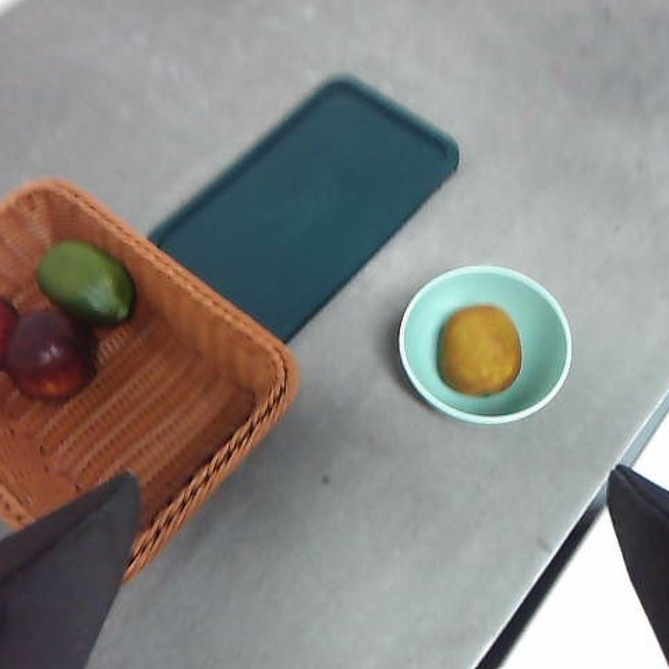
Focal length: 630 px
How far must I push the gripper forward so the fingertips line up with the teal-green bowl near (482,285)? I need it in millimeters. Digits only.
366
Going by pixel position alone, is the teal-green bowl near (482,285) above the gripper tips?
yes
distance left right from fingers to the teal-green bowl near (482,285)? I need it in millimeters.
right: 81
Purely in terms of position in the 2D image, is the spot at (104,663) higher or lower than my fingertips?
lower
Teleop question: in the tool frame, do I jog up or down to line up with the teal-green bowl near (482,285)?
down
